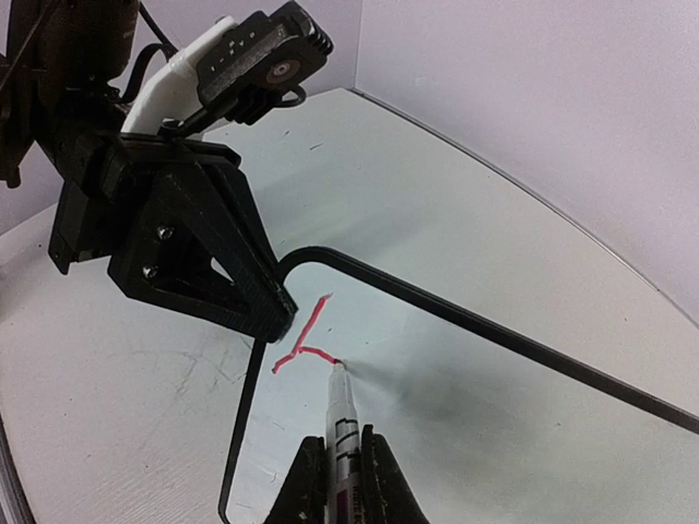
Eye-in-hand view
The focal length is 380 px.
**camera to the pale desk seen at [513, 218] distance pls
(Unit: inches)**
18.5 inches

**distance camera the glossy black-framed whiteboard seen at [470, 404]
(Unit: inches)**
5.0 inches

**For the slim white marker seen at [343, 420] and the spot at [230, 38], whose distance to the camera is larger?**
the spot at [230, 38]

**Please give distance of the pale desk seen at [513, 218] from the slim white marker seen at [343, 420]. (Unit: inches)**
17.6 inches

